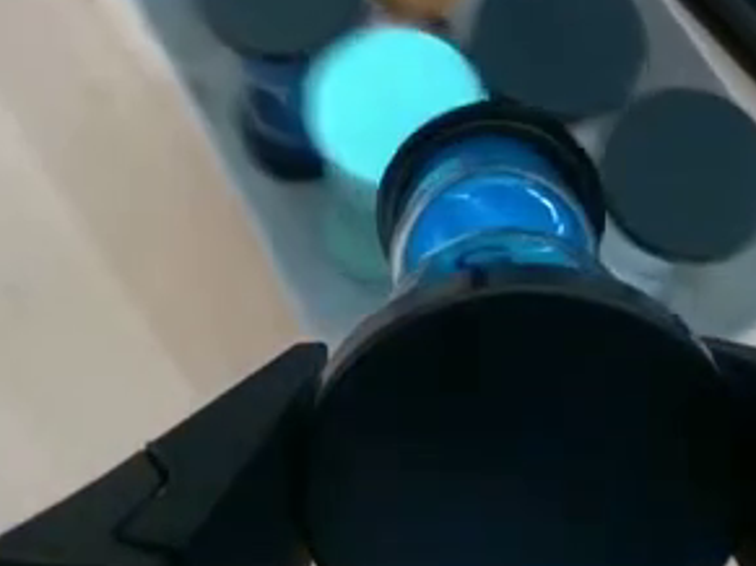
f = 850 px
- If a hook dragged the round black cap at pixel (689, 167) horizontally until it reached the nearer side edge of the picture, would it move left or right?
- Right.
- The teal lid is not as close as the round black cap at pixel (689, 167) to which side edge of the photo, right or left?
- Right.
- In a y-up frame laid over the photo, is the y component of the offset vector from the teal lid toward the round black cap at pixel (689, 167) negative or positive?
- Negative.
